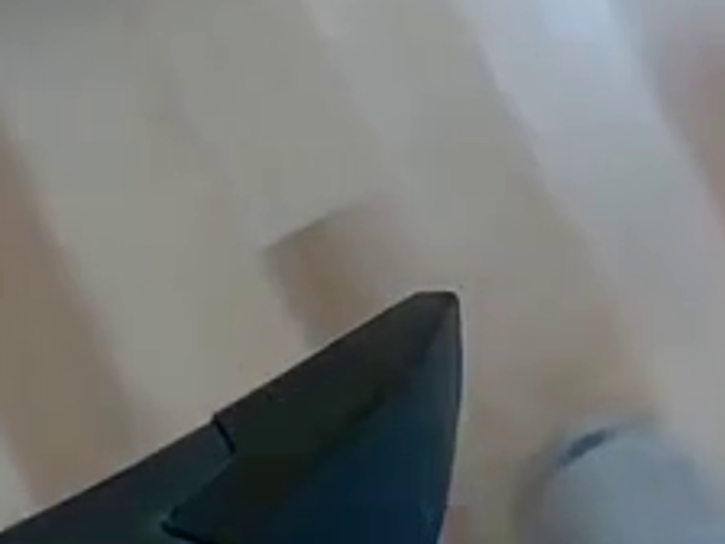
Relative to the camera, the spot at (x=186, y=480) sits at a depth of 73 millimetres.
The distance separating the spot at (x=318, y=82) and the spot at (x=561, y=286) is roughly 98 millimetres.
The spot at (x=470, y=309) and the spot at (x=710, y=153) sit about 90 millimetres from each other.
The camera sees the spot at (x=33, y=341) at a depth of 343 millimetres.
The camera sees the spot at (x=561, y=286) at a depth of 325 millimetres.
The range from the camera to the spot at (x=451, y=195) is 328 millimetres.
Along the camera's viewing axis, the spot at (x=470, y=309) is 329 millimetres out.
